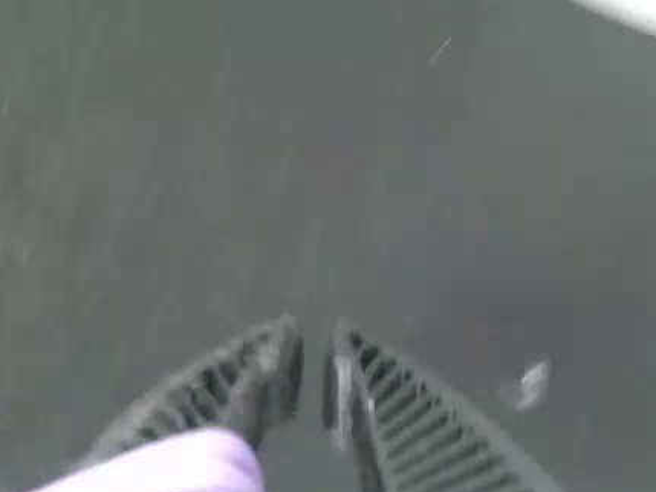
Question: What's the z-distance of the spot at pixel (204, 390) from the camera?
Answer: 112mm

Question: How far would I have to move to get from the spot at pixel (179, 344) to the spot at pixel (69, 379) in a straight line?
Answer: 31mm

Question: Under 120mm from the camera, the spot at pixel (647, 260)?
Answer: No

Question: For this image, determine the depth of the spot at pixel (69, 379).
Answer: 200mm

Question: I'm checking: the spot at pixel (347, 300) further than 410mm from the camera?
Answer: No

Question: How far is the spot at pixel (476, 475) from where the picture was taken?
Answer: 93mm

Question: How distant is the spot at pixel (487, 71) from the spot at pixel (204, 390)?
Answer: 166mm

